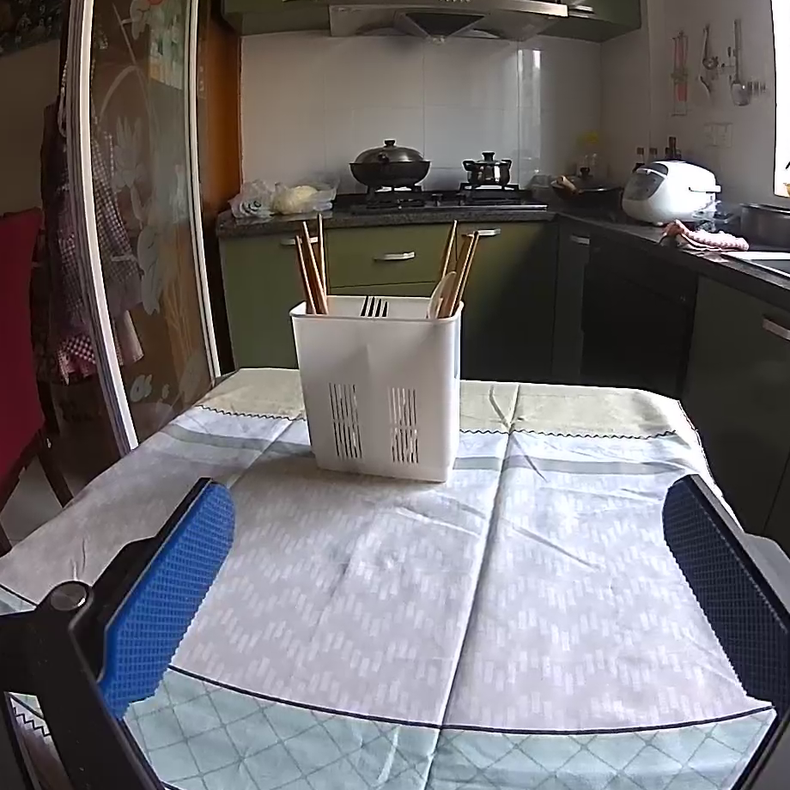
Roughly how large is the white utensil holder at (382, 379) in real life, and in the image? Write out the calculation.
Physical span: about 14.0 cm
Edge pixels: (302, 387), (458, 389)
Span in pixels = sqrt((458 - 302)^2 + (389 - 387)^2) = 156 px
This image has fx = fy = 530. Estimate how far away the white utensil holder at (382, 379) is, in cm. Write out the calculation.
Distance from the camera = focal length * physical span / span in pixels = 530 * 14.0 / 156 = 47.6 cm
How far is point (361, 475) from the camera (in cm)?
48.5
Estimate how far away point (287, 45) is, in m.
2.043
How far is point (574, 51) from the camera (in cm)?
225.7
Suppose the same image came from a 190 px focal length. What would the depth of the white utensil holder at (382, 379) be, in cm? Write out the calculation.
Distance from the camera = focal length * physical span / span in pixels = 190 * 14.0 / 156 = 17.1 cm
